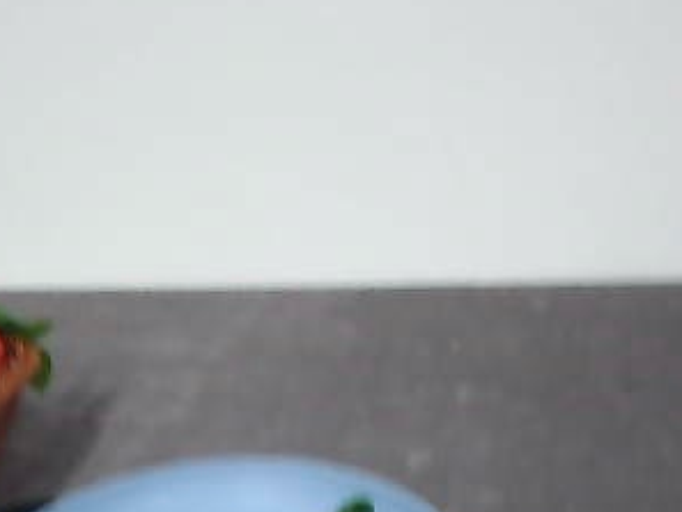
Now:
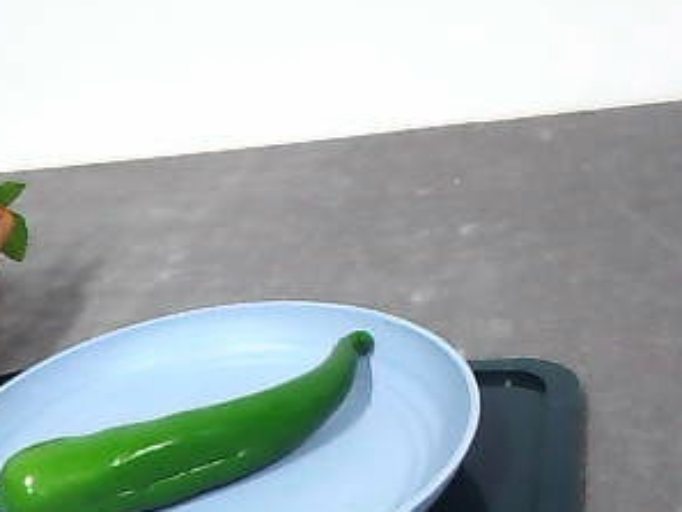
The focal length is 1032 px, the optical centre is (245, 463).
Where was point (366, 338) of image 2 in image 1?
[366, 505]
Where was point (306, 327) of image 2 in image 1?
[311, 488]
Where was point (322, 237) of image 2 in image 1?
[327, 388]
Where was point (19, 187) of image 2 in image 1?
[47, 324]
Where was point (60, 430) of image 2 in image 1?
out of view
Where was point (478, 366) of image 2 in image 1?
out of view
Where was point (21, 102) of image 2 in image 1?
[50, 229]
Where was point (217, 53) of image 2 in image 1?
[238, 202]
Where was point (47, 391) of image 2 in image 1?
out of view
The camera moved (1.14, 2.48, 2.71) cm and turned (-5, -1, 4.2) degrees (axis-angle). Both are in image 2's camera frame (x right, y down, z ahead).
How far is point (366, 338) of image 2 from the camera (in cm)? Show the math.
Match in image 1: (366, 505)
Lens distortion: small
Without the rotation = (366, 505) rotated by (5, 1, -4.2) degrees = (384, 405)
Shift in y = 405 - 338 = 67 px
Pixels from centre = 405 - 463 = -58 px
Depth = (focal length * move down - pixels from centre * move ahead) / shift = (1032 * 2.48 - (-58) * 2.71) / 67 = (2559.36 - (-157.18)) / 67 = 2716.54 / 67 = 40.5 cm
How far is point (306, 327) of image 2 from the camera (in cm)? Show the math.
Match in image 1: (311, 488)
Lens distortion: small
Without the rotation = (311, 488) rotated by (5, 1, -4.2) degrees = (328, 392)
Shift in y = 392 - 327 = 65 px
Pixels from centre = 392 - 463 = -71 px
Depth = (focal length * move down - pixels from centre * move ahead) / shift = (1032 * 2.48 - (-71) * 2.71) / 65 = (2559.36 - (-192.41)) / 65 = 2751.77 / 65 = 42.3 cm
